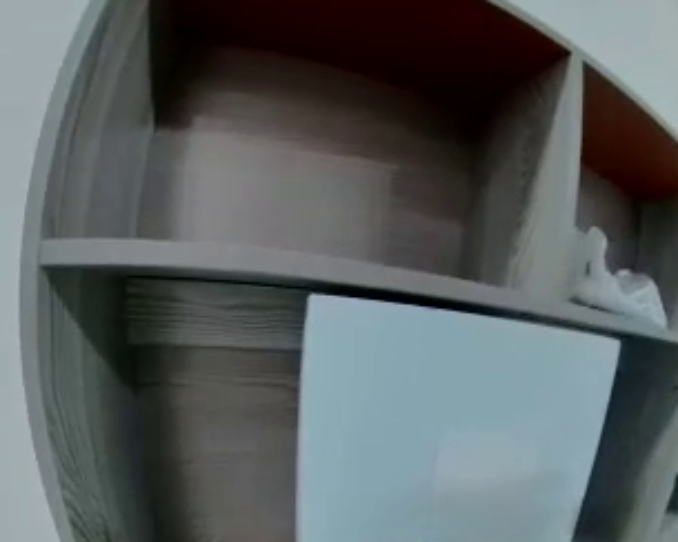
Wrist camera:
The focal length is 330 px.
Judging from the image, how far is the surface at [383, 423] from the surface at [274, 96] (m)? Leave out the unit.
0.292
More than 0.077 metres between the camera and the surface at [383, 423]?
Yep
Distance from camera to the surface at [603, 318]: does it exceed 0.4 metres?
Nope
Distance of the surface at [603, 318] relative to the surface at [427, 207] (m)? Leave out the unit.
0.194
Figure out the depth difference between the surface at [427, 207] and the closer surface at [325, 343]
[m] Leave out the unit.
0.163
Please estimate how far the surface at [416, 345] lies from the surface at [325, 343]. [m] Leave out the unit.
0.050
Which is the more faraway one, the surface at [416, 345] or the surface at [274, 96]?
surface at [274, 96]
Work out how far the surface at [261, 167] is from the camera's viewpoint. [m] Leave out the unit.
0.308
